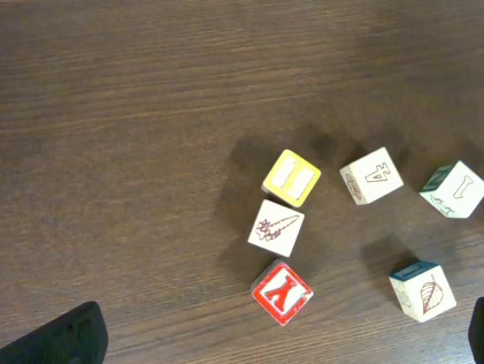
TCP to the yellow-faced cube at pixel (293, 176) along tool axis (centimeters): 16
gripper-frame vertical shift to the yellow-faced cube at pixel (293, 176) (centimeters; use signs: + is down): 3
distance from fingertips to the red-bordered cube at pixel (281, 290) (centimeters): 15
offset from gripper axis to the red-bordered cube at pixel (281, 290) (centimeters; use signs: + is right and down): (-1, 10)
